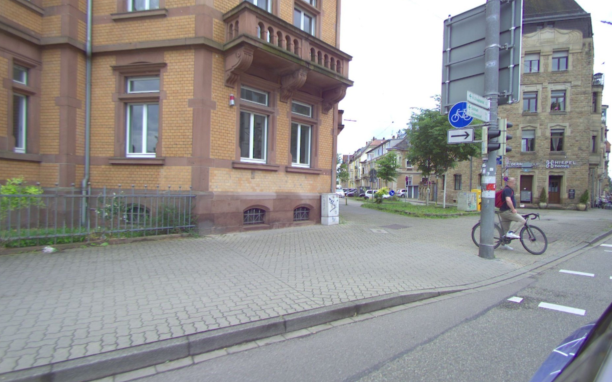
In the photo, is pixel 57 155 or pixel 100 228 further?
pixel 57 155

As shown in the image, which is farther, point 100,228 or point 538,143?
point 538,143

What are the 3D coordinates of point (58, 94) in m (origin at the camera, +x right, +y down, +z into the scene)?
(-6.41, -2.42, 8.32)

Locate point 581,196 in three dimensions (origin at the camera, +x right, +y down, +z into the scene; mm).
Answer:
(24474, 449, 29327)

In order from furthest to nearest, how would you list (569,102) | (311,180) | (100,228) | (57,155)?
1. (569,102)
2. (311,180)
3. (57,155)
4. (100,228)

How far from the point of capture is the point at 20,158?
7954mm

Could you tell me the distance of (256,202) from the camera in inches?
369

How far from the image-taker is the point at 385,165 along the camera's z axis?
4225cm

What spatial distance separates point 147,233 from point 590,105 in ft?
121

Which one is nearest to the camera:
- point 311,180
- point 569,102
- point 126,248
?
point 126,248

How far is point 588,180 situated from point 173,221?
3540 cm

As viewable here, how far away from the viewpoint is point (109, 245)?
6484mm

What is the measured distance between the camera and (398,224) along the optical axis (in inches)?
465

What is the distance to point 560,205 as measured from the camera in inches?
1174

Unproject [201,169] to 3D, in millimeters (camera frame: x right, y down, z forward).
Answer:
(-2631, -530, 8180)

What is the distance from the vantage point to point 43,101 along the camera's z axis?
8.45m

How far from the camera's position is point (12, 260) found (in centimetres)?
514

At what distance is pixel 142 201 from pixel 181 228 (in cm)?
137

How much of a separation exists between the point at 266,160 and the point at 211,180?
2097 mm

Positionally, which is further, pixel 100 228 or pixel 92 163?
pixel 92 163

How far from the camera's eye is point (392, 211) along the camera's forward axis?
1761 cm

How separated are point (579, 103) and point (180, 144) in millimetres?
35180

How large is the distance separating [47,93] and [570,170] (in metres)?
37.1
